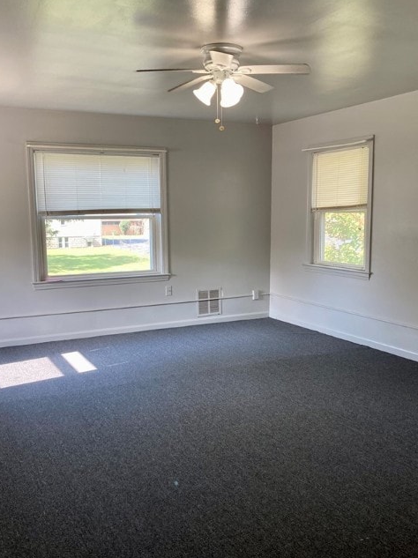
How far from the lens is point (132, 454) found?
9.41 ft

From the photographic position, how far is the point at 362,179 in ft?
16.4

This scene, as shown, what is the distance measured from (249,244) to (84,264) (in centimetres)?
209

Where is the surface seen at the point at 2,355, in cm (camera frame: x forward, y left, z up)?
(478, 203, -75)

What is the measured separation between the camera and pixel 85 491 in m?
2.49

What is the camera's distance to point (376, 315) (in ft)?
16.1

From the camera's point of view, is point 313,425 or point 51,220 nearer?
point 313,425

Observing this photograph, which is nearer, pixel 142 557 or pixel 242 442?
pixel 142 557

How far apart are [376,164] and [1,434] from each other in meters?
4.01

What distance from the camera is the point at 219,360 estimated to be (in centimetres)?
465

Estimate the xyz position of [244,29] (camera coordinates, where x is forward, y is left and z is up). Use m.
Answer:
(2.75, -0.20, 1.41)

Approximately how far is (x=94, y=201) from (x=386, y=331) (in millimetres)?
3333

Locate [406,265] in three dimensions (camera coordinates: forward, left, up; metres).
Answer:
(4.55, -1.84, 0.12)

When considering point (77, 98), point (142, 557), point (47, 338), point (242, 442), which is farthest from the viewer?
point (47, 338)

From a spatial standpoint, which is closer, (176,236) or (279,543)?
(279,543)

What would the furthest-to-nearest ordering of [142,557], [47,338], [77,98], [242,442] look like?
[47,338], [77,98], [242,442], [142,557]

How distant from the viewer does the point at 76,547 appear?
2.08m

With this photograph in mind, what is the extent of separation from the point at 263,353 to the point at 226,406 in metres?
1.40

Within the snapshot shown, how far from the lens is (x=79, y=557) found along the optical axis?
2.02m

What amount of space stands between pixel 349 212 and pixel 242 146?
165 centimetres

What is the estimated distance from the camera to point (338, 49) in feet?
10.3

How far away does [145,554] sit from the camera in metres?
2.04

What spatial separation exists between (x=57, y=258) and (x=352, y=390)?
3302 millimetres
